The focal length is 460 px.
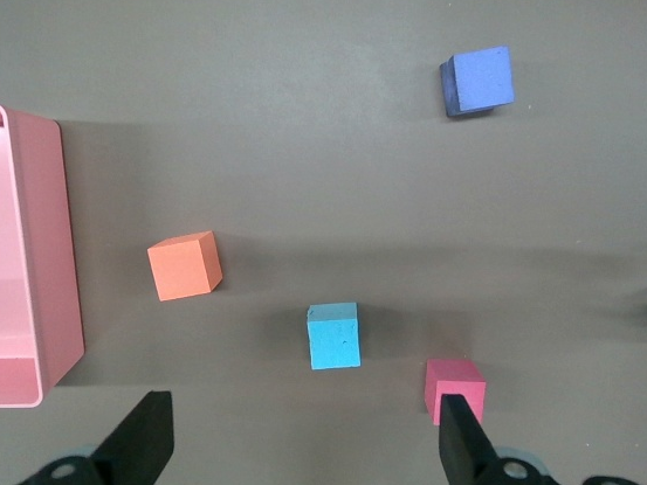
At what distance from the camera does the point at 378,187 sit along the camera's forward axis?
550mm

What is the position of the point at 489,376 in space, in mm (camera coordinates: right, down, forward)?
(220, 178, 596)

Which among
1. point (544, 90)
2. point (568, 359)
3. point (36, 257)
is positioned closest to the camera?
point (36, 257)

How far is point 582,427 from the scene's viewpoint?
0.608 meters

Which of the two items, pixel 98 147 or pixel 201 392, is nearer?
pixel 98 147

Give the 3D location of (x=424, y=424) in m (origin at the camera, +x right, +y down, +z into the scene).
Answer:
(0.136, 0.246, 0.610)

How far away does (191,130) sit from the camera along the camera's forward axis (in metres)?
0.542

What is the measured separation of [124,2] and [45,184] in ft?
0.738

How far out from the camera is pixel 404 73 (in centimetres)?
52.4

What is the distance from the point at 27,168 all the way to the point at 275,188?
0.261 metres

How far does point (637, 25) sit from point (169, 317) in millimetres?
667

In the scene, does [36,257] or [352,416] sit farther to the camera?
[352,416]

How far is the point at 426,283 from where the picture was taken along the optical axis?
0.573 m

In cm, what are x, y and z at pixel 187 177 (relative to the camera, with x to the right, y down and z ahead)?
(-16.4, -8.0, 55.2)

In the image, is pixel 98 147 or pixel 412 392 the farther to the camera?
pixel 412 392

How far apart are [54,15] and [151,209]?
0.802 feet

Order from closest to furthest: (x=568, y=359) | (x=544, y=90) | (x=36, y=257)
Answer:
(x=36, y=257) < (x=544, y=90) < (x=568, y=359)

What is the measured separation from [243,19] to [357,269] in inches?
12.78

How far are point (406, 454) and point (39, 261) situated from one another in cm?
51.4

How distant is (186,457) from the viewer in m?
0.626

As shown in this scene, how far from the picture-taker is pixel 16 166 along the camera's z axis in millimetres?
456

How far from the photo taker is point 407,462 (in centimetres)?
62.2

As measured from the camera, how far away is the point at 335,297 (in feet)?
1.898
